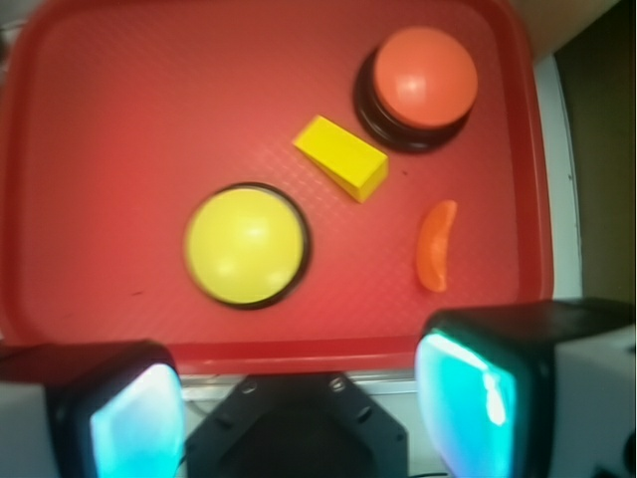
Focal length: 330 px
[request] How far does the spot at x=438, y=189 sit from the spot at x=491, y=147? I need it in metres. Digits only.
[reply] 0.057
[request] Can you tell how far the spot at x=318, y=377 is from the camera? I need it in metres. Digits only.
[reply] 0.217
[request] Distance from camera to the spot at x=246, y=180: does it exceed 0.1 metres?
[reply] Yes.
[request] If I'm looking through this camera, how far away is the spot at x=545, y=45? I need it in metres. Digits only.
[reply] 0.231
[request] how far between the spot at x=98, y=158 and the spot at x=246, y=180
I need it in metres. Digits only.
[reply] 0.111
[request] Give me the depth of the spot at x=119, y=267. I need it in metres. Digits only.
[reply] 0.231
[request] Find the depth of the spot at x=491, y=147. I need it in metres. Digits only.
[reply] 0.250
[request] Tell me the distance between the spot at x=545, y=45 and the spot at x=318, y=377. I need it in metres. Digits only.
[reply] 0.302
